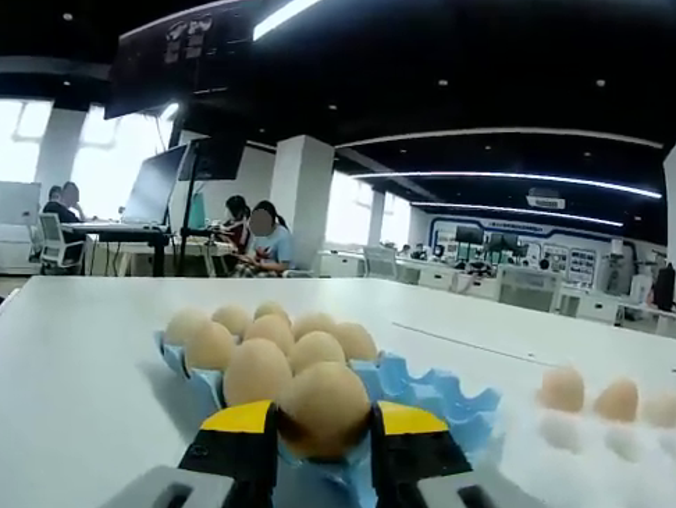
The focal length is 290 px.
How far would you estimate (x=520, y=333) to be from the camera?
0.482m

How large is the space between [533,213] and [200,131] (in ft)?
20.287

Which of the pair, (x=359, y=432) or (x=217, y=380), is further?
(x=217, y=380)

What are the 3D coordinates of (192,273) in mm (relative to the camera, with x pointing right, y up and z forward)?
(-1156, -147, 2133)

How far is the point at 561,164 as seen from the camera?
11.696 ft

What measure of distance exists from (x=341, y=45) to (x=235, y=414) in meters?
3.087

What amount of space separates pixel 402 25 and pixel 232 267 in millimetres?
2568

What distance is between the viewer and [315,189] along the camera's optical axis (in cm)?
467.4

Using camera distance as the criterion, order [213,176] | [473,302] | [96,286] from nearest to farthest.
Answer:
[96,286] < [473,302] < [213,176]

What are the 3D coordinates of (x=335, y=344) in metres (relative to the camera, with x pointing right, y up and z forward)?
(-0.001, -0.057, 0.180)

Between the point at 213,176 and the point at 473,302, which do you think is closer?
the point at 473,302

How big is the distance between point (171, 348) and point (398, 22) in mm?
2802

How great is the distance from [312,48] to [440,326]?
2.942 meters

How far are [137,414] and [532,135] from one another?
447.5cm

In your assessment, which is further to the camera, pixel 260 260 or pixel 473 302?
pixel 260 260

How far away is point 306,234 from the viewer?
15.279 feet

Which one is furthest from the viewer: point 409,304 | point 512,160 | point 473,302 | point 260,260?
point 512,160

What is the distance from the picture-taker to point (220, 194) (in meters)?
4.743

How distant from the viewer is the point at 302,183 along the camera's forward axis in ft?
14.596

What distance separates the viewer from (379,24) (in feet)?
6.509

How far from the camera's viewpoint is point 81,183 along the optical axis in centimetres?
303.2

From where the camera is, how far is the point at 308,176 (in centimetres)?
452.4

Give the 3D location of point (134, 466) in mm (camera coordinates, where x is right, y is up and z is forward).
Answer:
(-104, -109, 93)
